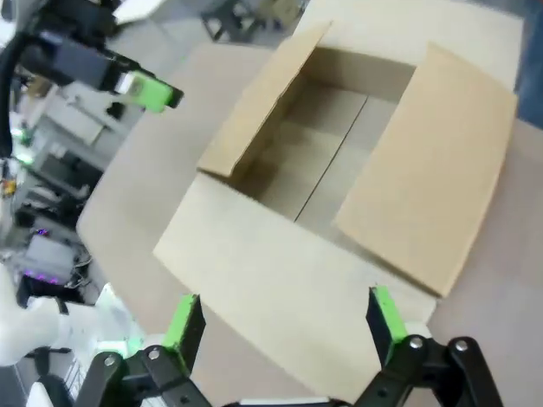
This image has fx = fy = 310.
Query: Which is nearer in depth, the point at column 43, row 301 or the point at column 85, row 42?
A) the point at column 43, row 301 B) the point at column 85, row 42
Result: B)
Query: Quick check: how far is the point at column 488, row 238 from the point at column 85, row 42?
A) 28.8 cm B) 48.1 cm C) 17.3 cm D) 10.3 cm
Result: B)
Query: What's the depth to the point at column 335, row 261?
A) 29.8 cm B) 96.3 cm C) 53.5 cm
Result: A)
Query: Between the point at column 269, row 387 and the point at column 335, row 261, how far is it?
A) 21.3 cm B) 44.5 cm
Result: A)
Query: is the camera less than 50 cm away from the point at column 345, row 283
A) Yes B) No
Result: A)
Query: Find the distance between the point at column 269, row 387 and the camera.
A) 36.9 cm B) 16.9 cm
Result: A)
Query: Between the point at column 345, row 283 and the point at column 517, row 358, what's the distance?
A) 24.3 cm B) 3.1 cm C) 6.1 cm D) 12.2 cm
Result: A)
